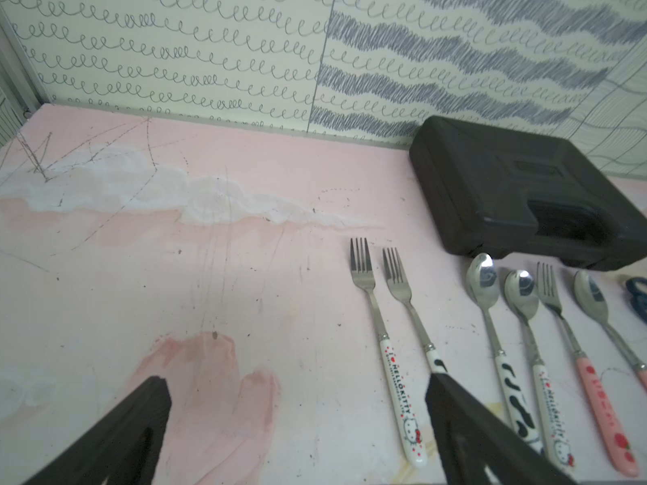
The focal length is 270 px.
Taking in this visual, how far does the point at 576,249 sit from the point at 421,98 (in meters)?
0.258

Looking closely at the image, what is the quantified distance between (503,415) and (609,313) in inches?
7.99

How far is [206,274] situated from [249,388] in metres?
0.107

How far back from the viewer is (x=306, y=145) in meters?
0.416

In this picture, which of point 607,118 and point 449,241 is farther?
point 607,118

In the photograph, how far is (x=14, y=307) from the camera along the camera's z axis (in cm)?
20.2

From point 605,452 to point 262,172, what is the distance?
16.36 inches

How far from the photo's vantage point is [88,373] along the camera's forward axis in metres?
0.190

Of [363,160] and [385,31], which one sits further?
[363,160]

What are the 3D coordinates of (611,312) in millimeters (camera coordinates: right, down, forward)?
(322, 73, 340)

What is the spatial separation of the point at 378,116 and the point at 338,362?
340 mm

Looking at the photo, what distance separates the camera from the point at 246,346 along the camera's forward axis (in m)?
0.229

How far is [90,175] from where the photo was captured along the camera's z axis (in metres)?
0.296

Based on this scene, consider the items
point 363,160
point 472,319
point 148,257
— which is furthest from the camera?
point 363,160

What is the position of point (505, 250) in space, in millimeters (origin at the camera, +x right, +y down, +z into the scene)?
(198, 8, 319)

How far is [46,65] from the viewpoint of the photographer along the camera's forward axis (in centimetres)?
30.8

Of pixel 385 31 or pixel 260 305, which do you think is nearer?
pixel 260 305

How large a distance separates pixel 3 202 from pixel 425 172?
493 millimetres

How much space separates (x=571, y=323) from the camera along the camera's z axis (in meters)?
0.320

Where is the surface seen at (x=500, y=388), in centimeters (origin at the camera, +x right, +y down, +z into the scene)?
(15.5, 12.1, 26.0)

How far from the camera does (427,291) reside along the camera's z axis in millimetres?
302

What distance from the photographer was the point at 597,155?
53.1 cm

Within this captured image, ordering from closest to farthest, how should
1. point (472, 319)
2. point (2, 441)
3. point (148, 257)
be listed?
point (2, 441) < point (148, 257) < point (472, 319)
